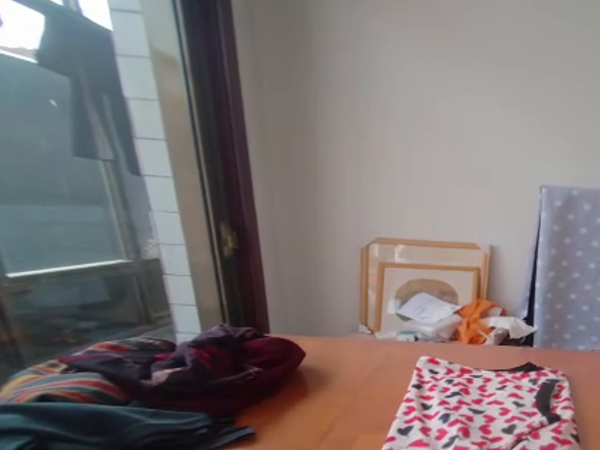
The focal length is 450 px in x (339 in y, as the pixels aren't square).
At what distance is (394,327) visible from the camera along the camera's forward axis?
172.6cm

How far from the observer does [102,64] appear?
2987mm

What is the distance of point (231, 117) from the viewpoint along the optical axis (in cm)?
168.2

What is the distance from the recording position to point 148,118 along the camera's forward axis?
175.8 cm

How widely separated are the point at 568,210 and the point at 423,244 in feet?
1.918

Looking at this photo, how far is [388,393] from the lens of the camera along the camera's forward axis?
2.258 ft

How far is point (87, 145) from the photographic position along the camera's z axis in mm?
2769

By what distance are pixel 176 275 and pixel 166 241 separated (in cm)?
15.4

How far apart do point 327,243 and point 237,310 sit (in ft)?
1.579

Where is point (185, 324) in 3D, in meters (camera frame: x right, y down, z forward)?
(-0.404, 0.485, 1.888)

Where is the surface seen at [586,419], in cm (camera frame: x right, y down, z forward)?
(40.3, 37.7, 53.3)

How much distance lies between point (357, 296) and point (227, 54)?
1.053 m

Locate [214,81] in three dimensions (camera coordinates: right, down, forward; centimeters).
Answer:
(-18.5, -49.5, 164.8)

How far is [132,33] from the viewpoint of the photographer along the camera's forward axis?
1693 mm

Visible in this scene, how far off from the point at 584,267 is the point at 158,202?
1.403 metres

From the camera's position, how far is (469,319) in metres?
1.432

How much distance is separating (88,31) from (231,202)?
1.790 meters

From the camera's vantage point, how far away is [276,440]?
58.0cm
